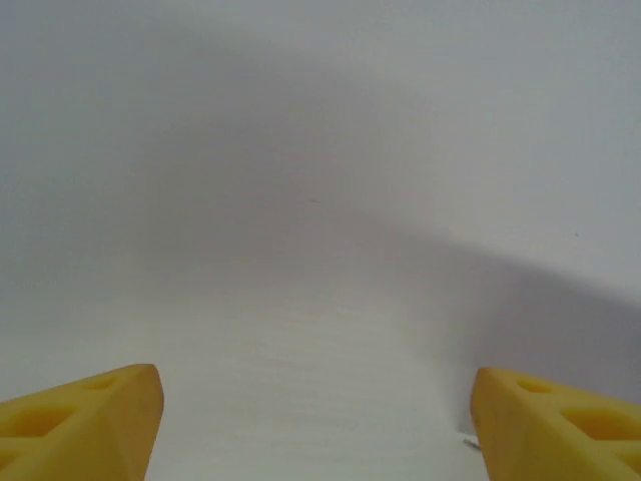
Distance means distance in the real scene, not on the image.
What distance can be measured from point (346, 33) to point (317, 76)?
2.7cm

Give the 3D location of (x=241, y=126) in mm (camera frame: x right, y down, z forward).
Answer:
(-30, -45, 157)

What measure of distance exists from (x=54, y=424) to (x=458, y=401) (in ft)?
0.516

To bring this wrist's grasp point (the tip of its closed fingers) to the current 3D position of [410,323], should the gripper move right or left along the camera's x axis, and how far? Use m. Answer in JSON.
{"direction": "right", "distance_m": 0.039}

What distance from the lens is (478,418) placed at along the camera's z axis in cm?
9.2

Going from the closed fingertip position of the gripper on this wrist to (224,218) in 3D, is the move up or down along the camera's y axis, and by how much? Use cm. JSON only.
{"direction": "up", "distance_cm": 4.3}

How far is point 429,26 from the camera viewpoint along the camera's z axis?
0.192m

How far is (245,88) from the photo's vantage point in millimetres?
159

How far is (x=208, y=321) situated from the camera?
0.478ft

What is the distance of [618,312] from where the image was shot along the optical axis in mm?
213

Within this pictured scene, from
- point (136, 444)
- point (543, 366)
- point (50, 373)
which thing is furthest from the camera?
point (543, 366)

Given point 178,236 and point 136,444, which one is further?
point 178,236

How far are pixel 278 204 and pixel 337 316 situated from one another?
51mm

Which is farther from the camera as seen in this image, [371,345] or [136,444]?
[371,345]

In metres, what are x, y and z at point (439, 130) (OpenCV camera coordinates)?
(0.058, -0.052, 0.187)

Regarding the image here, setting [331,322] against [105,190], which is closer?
[105,190]

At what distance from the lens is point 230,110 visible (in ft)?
0.512

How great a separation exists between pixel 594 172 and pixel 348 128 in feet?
0.492

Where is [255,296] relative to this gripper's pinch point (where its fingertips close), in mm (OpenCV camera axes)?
(-26, -13, 59)

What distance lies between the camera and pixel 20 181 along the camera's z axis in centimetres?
13.1

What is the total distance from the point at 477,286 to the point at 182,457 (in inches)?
5.64

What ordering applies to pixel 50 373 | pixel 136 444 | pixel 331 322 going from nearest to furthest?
pixel 136 444 < pixel 50 373 < pixel 331 322

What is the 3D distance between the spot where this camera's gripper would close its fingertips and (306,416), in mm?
70

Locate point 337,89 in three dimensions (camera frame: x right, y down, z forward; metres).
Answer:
(0.009, -0.066, 0.172)

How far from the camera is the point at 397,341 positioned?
6.66 inches

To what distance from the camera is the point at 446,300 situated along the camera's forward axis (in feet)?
0.587

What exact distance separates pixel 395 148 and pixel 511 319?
100mm
